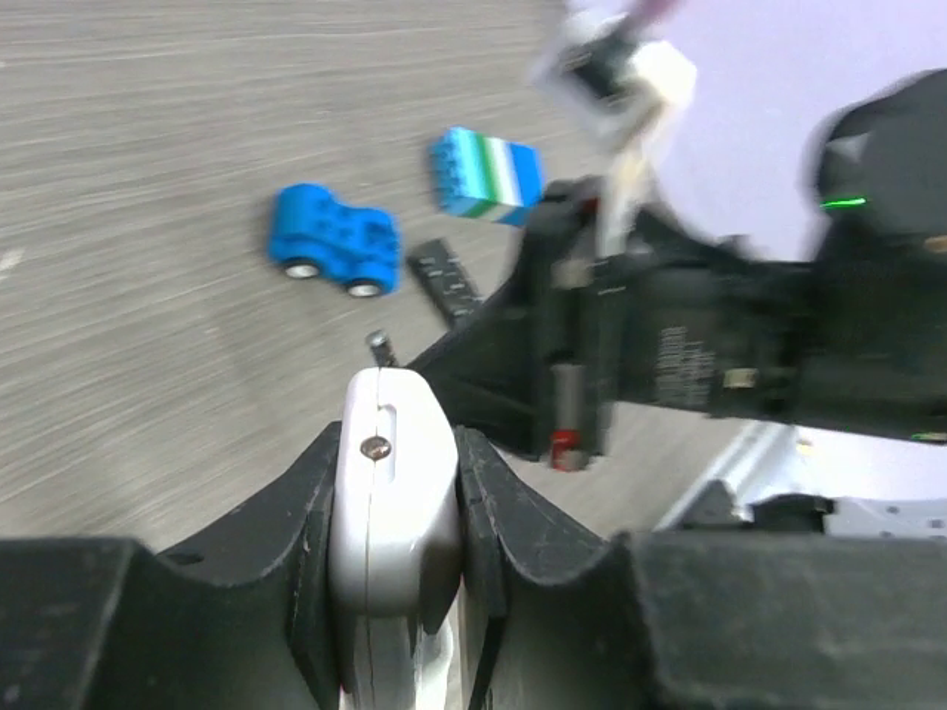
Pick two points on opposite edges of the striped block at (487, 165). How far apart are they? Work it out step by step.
Real size ≈ 7.3 cm
Edges: (475, 217), (495, 138)
Size in the image = √((495 - 475)² + (217 - 138)²) = 81 px
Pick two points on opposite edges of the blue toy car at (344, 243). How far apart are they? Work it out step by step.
Real size ≈ 9.7 cm
Edges: (273, 221), (400, 260)
Size in the image = √((400 - 273)² + (260 - 221)²) = 133 px
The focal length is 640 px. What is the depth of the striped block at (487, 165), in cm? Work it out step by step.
Distance from the camera = focal length × real size / size in the image = 640 × 7.3 / 81 = 57.7 cm
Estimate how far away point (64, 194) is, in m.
0.365
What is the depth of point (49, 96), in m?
0.376
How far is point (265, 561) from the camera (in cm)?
7.0
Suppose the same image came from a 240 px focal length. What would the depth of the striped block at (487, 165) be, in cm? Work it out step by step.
Distance from the camera = focal length × real size / size in the image = 240 × 7.3 / 81 = 21.6 cm
